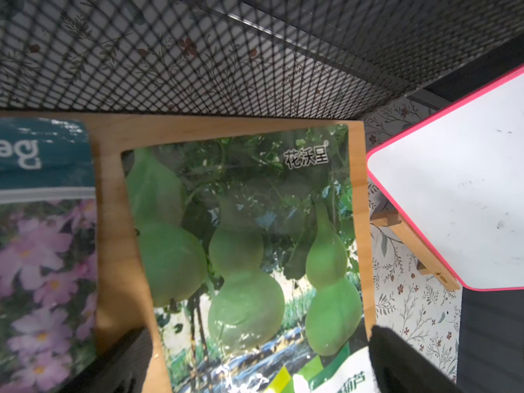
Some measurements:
<question>What's the sideways correction so the jaws line up with the green seed bag at 242,210, in mm?</question>
<answer>left 7</answer>
<question>How far away does the green seed bag at 242,210 sit from the point where this was shot, in mm? Digits only.</question>
<answer>113</answer>
<question>Teleop question: on the wrist feed, do I drive up or down to aim at the green seed bag at 242,210?</question>
<answer>up</answer>
